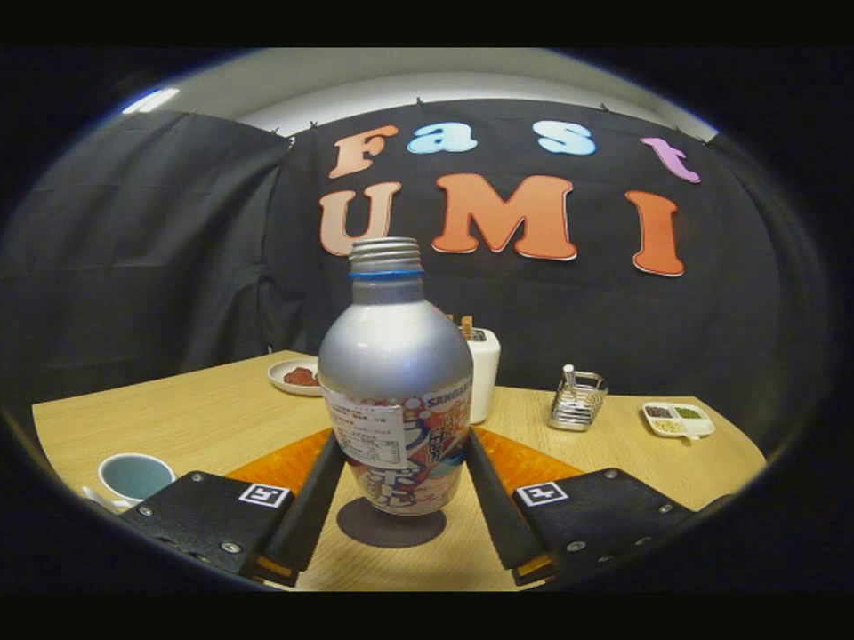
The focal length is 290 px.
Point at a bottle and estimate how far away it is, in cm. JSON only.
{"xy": [394, 356], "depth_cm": 10.0}
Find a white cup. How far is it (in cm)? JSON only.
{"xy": [485, 348], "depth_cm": 44.0}
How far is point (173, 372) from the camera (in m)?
0.71
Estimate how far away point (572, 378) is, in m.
0.38
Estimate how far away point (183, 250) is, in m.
0.70
